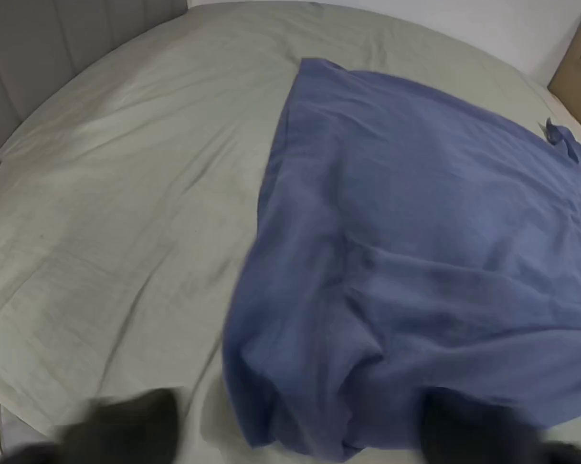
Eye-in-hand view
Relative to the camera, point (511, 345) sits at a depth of 14.6 centimetres.
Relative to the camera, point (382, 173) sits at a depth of 20.7 centimetres.
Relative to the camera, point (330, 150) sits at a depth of 21.5 centimetres.
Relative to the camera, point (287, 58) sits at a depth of 33.5 centimetres.
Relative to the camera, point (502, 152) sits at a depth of 25.2 centimetres.
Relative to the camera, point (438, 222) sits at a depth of 18.9 centimetres.
